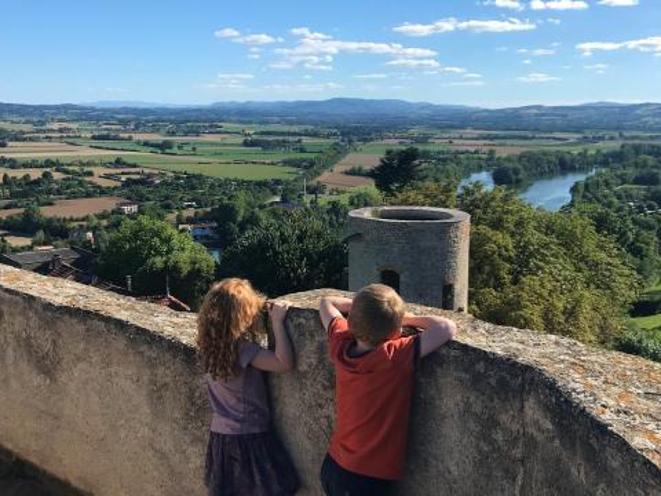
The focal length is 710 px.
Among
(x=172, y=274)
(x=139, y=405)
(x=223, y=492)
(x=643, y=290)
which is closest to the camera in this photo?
(x=223, y=492)

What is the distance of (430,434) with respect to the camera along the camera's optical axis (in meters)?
3.19

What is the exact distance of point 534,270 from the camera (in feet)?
76.9

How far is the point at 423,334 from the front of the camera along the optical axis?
3066 mm

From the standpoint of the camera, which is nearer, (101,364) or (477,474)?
(477,474)

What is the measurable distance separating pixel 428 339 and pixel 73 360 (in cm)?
269

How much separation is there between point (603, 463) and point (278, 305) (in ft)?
5.64

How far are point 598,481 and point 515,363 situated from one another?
57 cm

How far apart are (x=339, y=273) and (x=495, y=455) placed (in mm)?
27151

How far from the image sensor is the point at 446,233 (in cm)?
1623

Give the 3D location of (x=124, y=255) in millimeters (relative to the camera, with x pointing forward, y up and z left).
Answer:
(40061, -427, 11568)

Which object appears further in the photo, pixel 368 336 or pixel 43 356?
pixel 43 356

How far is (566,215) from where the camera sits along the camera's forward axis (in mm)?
32148

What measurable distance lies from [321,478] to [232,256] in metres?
29.9

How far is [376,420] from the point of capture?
3.12 m

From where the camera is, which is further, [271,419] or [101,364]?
[101,364]

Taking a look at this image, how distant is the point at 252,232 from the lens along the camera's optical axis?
33374mm

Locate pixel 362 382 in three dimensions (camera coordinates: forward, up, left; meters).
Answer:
(3.11, -0.59, -0.14)

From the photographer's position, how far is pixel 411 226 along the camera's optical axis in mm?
16098

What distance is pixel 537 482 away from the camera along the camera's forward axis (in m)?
2.81

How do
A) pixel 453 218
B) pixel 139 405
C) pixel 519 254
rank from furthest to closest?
pixel 519 254, pixel 453 218, pixel 139 405

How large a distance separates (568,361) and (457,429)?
56 cm

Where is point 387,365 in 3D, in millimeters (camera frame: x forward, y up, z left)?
(3047, -506, -246)
